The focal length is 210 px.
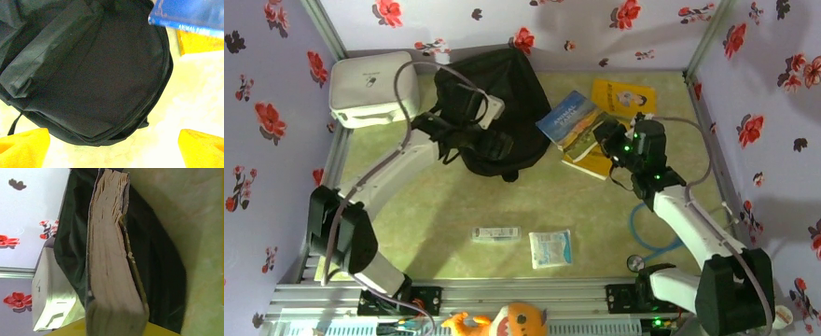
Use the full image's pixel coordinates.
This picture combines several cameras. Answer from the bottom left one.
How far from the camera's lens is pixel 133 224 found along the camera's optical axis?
0.317 metres

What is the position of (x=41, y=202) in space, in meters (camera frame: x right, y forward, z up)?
(-0.199, 0.581, 0.141)

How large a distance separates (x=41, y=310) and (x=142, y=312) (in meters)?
0.688

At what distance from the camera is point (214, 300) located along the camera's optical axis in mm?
270

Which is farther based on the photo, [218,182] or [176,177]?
[176,177]

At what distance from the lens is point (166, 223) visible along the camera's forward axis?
355 mm

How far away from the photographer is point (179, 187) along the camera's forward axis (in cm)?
33.6

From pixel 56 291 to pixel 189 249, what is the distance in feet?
1.496

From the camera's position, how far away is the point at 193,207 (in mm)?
308

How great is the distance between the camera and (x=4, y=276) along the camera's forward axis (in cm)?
85.7

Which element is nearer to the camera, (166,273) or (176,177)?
(166,273)

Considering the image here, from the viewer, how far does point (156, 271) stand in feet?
0.937

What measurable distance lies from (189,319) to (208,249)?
4.02 inches

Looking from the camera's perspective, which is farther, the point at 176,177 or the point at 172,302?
the point at 176,177

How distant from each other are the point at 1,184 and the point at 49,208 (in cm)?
14.2

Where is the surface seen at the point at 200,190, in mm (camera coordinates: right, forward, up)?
(127, 301, 88)

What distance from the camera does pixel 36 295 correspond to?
78.0 cm
